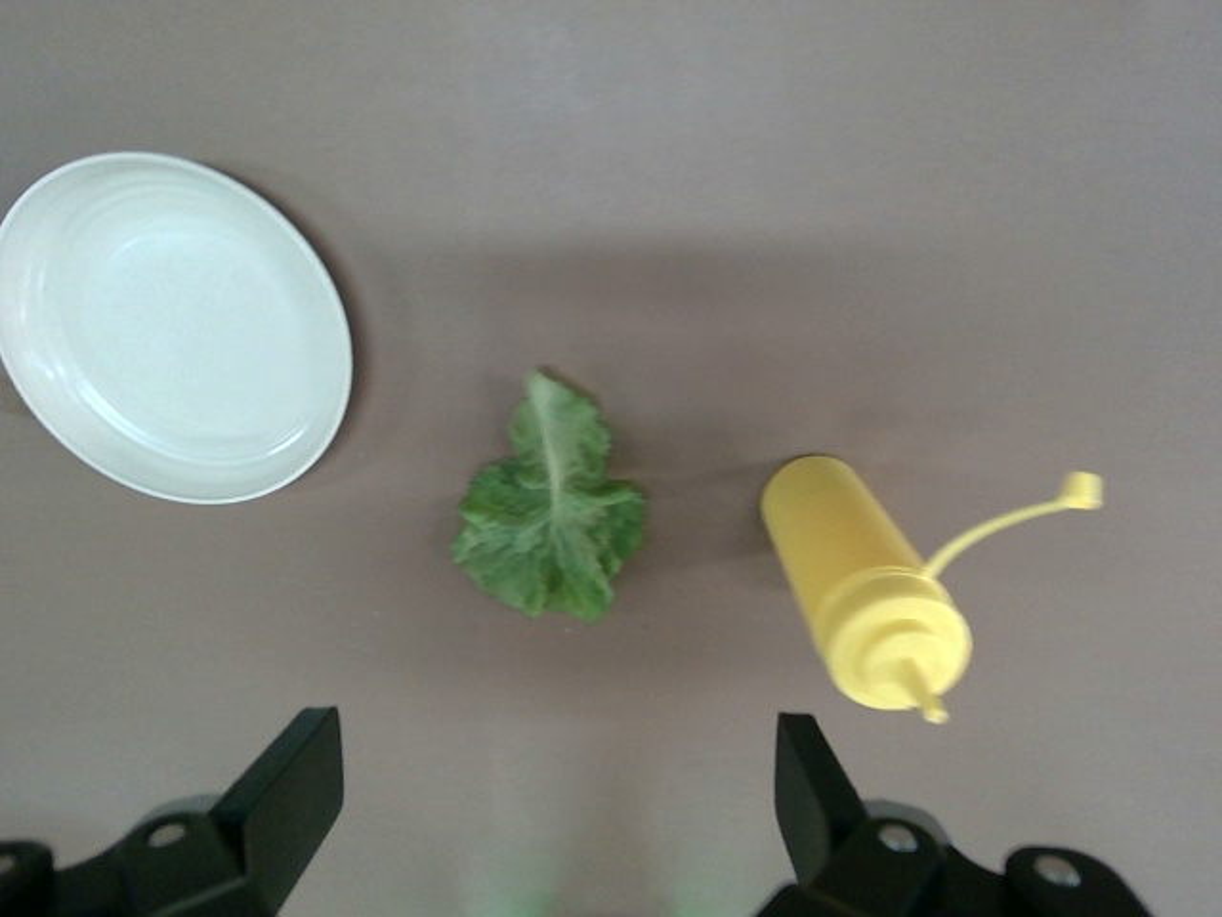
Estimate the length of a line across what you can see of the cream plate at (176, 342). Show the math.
Actual size ≈ 19.8 cm
Edges: (175, 159), (175, 499)
Size in the image = 499 − 159 = 340 px
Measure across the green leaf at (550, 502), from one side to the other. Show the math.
Actual size ≈ 11.0 cm
Edges: (485, 467), (635, 549)
Size in the image = √((635 − 485)² + (549 − 467)²) = 171 px
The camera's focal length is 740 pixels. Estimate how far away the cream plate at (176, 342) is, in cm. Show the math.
Distance = focal length × actual size ÷ size in the image = 740 × 19.8 ÷ 340 = 43.1 cm
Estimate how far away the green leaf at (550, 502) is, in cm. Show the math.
Distance = focal length × actual size ÷ size in the image = 740 × 11.0 ÷ 171 = 47.6 cm
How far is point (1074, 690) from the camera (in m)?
0.53
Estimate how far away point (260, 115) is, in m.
0.39
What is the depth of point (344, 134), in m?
0.40
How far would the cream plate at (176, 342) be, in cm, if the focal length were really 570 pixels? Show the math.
Distance = focal length × actual size ÷ size in the image = 570 × 19.8 ÷ 340 = 33.2 cm
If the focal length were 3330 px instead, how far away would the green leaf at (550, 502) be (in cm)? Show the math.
Distance = focal length × actual size ÷ size in the image = 3330 × 11.0 ÷ 171 = 214.2 cm
